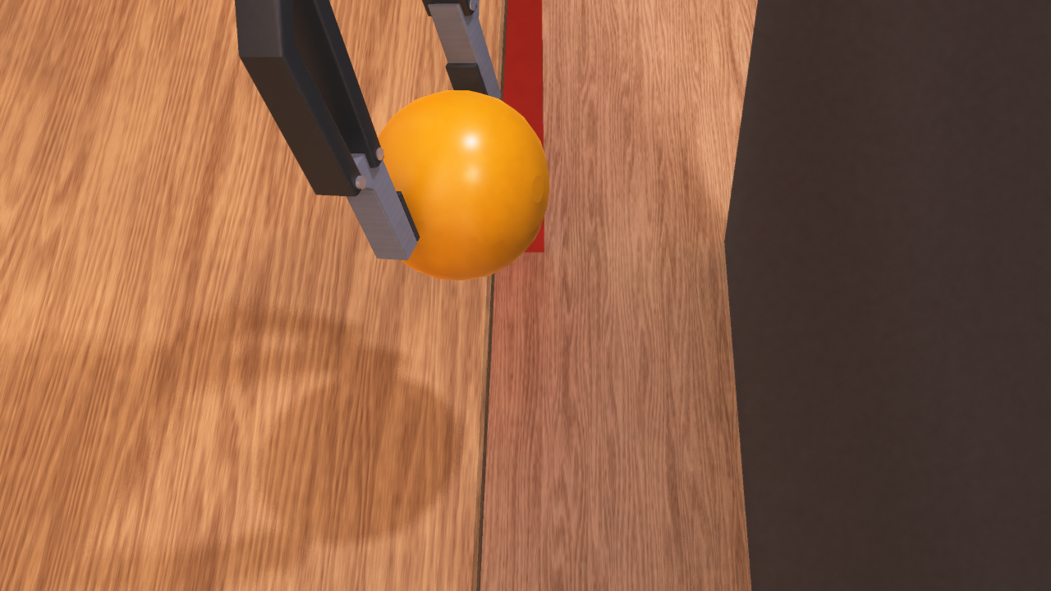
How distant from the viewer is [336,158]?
48.7 centimetres

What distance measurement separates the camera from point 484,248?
54.9 centimetres

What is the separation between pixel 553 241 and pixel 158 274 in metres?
1.108

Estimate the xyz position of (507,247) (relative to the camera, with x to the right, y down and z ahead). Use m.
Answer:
(-0.007, -0.018, 0.555)

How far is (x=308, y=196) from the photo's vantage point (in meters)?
0.769

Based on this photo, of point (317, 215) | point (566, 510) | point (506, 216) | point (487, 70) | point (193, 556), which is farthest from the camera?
point (566, 510)

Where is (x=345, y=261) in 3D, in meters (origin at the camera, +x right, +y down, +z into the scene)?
(-0.091, -0.017, 0.741)

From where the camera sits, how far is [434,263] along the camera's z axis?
554 mm

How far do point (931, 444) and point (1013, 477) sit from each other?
14.4 cm

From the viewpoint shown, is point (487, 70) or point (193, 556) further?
point (193, 556)

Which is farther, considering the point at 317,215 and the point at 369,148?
the point at 317,215

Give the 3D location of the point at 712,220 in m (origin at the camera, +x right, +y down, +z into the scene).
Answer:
(0.233, -0.094, 1.840)

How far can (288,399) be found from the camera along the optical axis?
69.0 centimetres

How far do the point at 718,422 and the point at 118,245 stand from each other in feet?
3.322

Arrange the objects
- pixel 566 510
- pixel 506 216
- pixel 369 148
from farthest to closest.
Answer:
1. pixel 566 510
2. pixel 506 216
3. pixel 369 148

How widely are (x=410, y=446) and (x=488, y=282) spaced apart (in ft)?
0.333

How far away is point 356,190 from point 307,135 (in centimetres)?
2.8

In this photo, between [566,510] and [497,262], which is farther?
[566,510]

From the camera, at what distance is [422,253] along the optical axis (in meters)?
0.552

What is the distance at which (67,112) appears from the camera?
31.91 inches

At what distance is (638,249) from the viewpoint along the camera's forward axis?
1.812m

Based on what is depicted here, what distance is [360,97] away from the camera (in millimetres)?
495

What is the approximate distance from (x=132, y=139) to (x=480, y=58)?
29.2 centimetres
